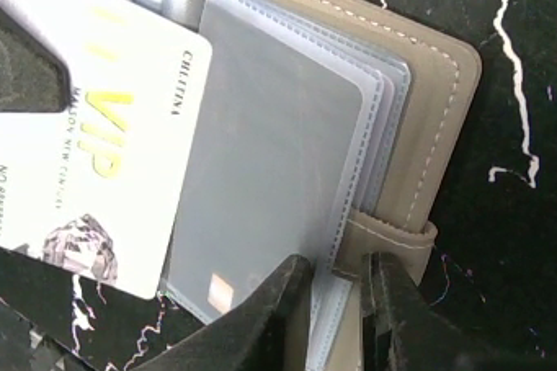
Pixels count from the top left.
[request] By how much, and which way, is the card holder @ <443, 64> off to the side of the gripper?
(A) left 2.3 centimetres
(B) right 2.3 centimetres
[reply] (B)
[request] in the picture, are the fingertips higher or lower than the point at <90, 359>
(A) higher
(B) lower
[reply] (A)
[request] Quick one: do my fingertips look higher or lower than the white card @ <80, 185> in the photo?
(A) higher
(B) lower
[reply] (B)
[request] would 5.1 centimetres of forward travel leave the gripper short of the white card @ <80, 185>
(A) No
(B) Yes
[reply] (A)
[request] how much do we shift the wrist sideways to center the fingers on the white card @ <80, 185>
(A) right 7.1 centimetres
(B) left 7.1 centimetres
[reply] (B)
